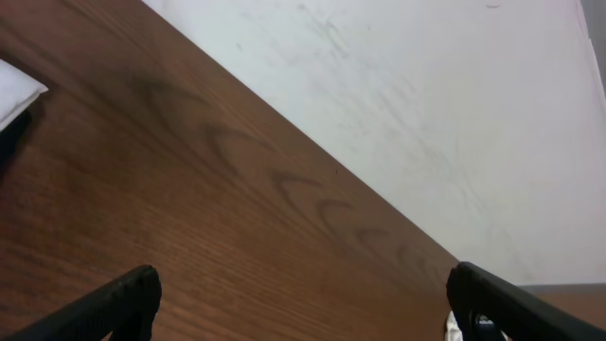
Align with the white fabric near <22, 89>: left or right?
left
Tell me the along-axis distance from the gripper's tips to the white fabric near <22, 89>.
0.135 metres
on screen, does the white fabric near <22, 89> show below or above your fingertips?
above
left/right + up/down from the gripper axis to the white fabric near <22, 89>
left by 0.188 metres, then up by 0.032 metres
